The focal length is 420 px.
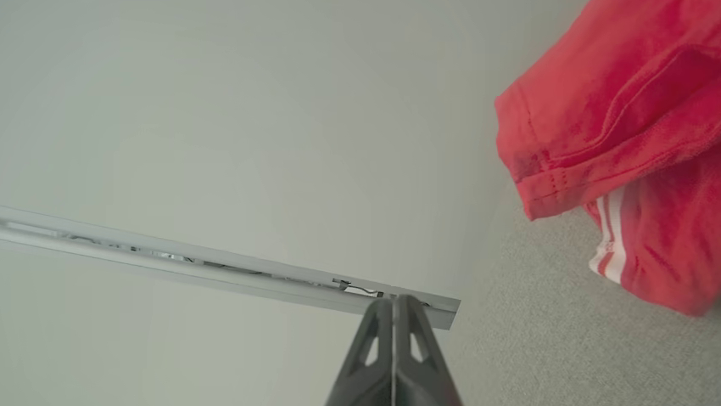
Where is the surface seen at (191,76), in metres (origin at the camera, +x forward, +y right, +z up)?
(0.548, -0.211, 0.157)

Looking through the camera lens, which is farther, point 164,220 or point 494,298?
point 164,220

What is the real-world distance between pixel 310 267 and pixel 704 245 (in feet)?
1.83

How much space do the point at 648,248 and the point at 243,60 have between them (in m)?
0.50

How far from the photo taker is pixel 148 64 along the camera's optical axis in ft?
1.78

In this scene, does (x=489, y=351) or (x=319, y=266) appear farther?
(x=319, y=266)

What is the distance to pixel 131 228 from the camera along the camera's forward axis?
62.4 cm

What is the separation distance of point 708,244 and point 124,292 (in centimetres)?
72.9

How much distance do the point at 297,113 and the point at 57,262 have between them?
43.2 cm

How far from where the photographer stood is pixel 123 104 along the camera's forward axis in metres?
0.56

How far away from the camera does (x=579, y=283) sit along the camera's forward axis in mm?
232

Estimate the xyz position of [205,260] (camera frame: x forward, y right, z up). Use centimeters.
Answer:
(64.8, -23.7, -8.9)

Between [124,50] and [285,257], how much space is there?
33.7 cm

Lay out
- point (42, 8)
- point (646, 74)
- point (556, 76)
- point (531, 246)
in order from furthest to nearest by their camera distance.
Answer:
point (42, 8) → point (531, 246) → point (556, 76) → point (646, 74)

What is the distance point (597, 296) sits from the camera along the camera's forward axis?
214mm

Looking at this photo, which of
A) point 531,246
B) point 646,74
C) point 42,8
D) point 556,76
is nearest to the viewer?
point 646,74

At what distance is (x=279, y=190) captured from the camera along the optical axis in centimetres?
60.3

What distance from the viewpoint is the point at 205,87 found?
553 mm

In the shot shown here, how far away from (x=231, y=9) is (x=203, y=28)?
4.3 cm

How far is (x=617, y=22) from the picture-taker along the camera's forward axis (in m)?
0.20

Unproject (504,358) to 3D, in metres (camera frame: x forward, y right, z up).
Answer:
(0.306, 0.110, -0.119)

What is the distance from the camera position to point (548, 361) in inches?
9.61

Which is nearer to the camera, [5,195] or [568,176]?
[568,176]
